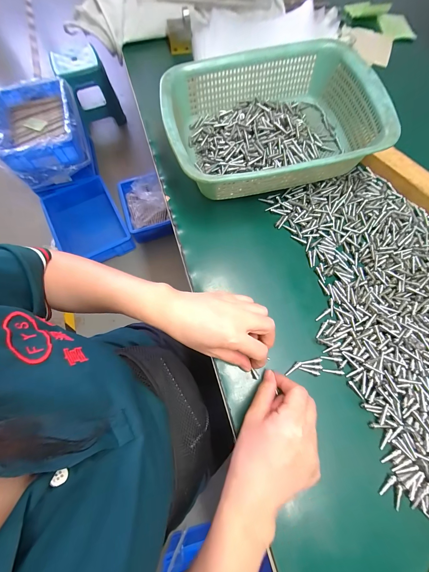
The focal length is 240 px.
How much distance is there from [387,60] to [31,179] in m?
1.192

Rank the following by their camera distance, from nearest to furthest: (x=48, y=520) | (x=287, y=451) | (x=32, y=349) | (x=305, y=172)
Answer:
(x=48, y=520) → (x=32, y=349) → (x=287, y=451) → (x=305, y=172)

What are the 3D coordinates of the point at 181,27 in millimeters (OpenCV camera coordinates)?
(-60, -470, 435)

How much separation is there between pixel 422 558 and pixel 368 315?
238mm

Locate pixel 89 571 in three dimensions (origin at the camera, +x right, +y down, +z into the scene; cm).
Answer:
(-7.3, 16.6, 13.9)

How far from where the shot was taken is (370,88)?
329mm

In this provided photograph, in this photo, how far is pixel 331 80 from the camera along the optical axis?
1.228ft

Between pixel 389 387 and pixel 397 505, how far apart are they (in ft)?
0.372

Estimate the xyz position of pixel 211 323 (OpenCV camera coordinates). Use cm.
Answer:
(-0.3, 3.9, 24.8)

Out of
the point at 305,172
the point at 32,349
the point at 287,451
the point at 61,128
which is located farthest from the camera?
the point at 61,128

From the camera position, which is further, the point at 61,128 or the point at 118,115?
the point at 118,115

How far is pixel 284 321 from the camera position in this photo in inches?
12.86

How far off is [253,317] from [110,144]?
1541mm

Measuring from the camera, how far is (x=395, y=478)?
25.2 centimetres

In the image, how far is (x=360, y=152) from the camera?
0.987 feet

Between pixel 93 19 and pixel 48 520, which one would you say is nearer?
pixel 48 520

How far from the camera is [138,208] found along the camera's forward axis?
1097mm

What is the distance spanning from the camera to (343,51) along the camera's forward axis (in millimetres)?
344

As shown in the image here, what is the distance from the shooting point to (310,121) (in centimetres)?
39.4

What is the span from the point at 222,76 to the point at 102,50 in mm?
1208

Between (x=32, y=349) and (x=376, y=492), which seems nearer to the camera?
(x=32, y=349)

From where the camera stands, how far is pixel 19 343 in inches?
7.29

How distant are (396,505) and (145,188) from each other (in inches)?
47.52
